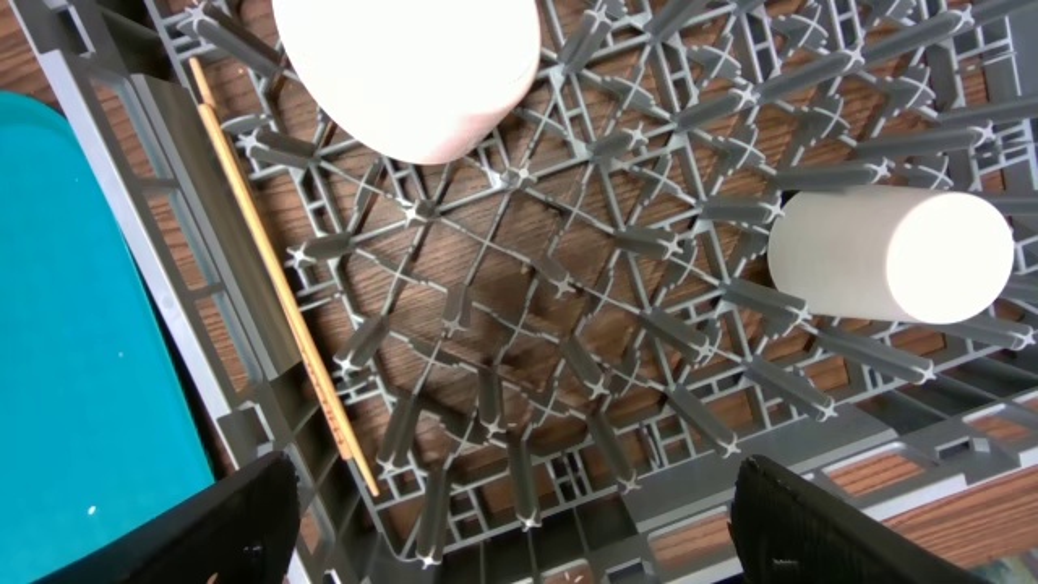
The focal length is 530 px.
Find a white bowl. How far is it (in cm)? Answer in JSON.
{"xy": [407, 67], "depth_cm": 20.0}
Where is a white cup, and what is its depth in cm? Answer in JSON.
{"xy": [891, 255], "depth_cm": 22.3}
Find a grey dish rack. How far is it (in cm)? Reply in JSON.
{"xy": [536, 326], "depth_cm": 33.2}
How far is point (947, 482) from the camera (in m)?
0.261
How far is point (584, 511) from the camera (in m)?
0.336
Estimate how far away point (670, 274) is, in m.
0.324
